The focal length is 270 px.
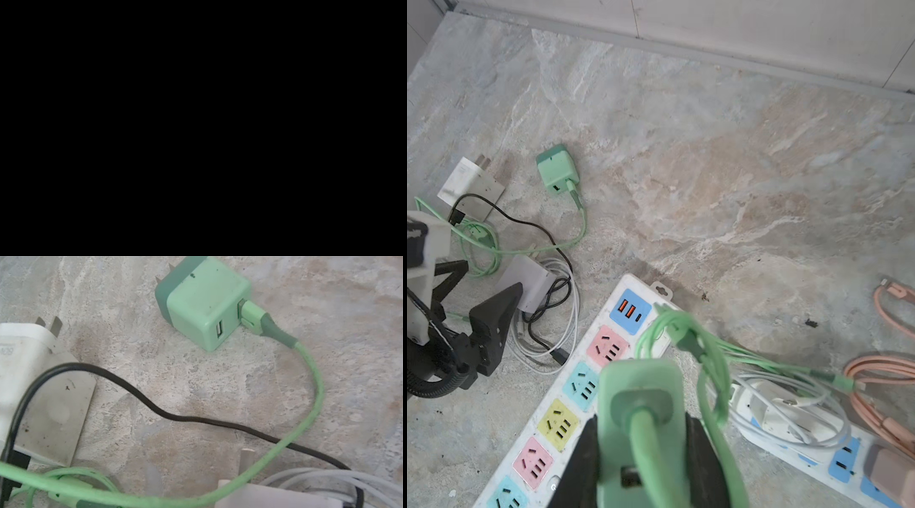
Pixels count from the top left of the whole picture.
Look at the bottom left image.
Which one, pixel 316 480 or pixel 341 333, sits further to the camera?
pixel 341 333

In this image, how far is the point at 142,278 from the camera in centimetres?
22.5

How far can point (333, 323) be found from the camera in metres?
0.17

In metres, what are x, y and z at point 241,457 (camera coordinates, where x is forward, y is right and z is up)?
(0.144, 0.021, -0.039)

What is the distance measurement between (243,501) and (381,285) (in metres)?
0.16

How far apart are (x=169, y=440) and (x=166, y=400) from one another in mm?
25

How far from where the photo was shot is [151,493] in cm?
14.3

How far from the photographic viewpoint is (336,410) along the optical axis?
14.8cm

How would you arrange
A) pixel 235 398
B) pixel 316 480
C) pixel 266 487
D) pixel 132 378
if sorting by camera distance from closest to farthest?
pixel 266 487
pixel 316 480
pixel 235 398
pixel 132 378

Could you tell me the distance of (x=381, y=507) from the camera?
0.12 meters

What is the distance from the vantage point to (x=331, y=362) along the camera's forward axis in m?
0.16

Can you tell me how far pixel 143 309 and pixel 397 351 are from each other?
0.535ft

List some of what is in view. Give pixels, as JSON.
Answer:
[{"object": "white charger", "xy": [19, 390]}]

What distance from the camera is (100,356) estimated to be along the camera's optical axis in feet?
0.64

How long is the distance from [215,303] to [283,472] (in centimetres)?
9.5

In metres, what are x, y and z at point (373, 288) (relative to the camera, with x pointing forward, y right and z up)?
(0.181, 0.105, 0.052)

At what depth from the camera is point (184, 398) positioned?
168mm

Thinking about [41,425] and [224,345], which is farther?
[224,345]
